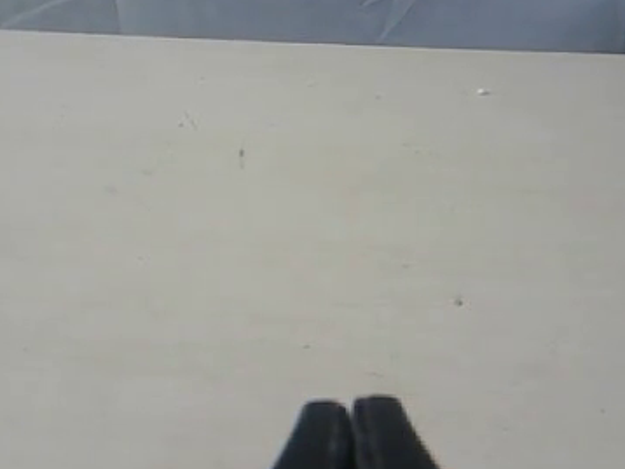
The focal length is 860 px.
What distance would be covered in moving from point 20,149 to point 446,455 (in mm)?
337

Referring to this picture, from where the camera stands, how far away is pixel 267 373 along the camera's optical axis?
376mm

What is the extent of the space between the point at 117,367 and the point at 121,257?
0.083m

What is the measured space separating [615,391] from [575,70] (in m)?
0.345

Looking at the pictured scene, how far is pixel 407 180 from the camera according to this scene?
20.11 inches

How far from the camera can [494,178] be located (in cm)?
51.3

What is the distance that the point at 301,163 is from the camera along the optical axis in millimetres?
527

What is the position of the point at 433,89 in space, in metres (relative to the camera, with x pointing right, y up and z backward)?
(0.087, 0.104, -0.615)

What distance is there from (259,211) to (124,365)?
134 millimetres

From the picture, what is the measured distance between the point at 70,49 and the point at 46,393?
1.214 feet

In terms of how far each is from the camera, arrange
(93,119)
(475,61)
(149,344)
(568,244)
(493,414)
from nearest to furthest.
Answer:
1. (493,414)
2. (149,344)
3. (568,244)
4. (93,119)
5. (475,61)

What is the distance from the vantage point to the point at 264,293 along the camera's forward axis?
16.62 inches

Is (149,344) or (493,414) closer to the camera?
(493,414)

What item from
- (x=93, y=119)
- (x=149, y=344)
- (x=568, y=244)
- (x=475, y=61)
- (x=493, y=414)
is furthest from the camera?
(x=475, y=61)

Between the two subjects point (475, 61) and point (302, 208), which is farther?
point (475, 61)

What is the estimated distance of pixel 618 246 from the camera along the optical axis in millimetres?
456

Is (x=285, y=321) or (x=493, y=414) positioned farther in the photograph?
(x=285, y=321)

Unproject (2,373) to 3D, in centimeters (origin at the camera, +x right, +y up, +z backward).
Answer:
(-13.3, -6.0, -37.7)

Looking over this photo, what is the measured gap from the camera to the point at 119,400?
363 millimetres

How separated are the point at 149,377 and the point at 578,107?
36.9cm

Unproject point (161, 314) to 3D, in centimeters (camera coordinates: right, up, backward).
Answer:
(-7.1, -3.8, -40.9)

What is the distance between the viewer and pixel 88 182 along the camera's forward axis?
50.7 cm

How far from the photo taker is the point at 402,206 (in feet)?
1.599
